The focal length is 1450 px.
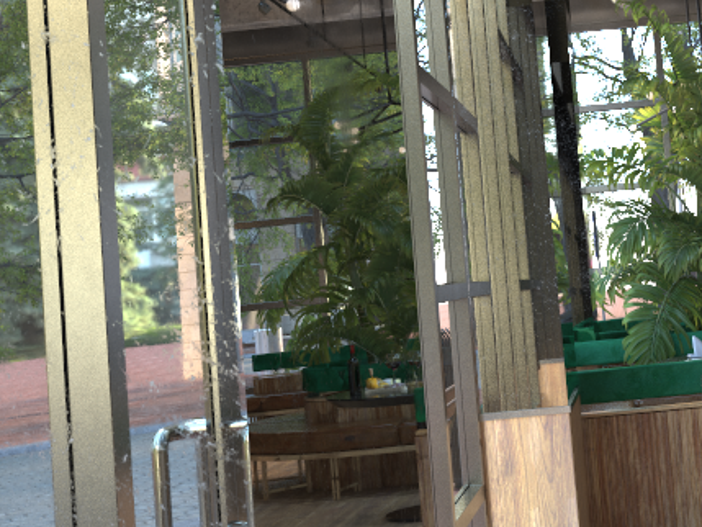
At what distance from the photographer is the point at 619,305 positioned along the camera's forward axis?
46.8ft

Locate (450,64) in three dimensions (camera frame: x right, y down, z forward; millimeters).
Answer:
(425, -861, 6310)

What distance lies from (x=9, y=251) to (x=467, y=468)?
496 cm

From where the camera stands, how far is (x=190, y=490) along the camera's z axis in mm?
1361

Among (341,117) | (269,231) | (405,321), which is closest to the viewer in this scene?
(269,231)

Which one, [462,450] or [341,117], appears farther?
[462,450]

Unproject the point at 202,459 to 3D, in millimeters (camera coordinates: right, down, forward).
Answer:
(-126, 171, 1358)

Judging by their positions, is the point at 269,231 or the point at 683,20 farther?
the point at 683,20

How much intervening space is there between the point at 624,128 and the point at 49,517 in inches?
524

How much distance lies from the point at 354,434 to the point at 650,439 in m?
5.56

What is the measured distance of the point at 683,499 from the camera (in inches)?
279

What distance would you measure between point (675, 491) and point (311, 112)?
5781 millimetres

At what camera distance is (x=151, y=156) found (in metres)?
1.37

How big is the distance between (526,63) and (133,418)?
5.06m

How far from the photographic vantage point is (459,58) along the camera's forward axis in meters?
6.30

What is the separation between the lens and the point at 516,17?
246 inches

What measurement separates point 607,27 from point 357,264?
42.0ft

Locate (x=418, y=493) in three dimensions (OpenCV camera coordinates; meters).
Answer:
(0.10, 0.34, 2.22)

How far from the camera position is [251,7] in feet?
4.82

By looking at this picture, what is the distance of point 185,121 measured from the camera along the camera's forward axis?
1.36m

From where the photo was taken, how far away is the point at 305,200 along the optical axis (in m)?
1.64

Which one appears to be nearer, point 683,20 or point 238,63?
point 238,63

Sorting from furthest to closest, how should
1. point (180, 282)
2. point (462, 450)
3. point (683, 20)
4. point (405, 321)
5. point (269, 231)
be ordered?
point (683, 20), point (462, 450), point (405, 321), point (269, 231), point (180, 282)
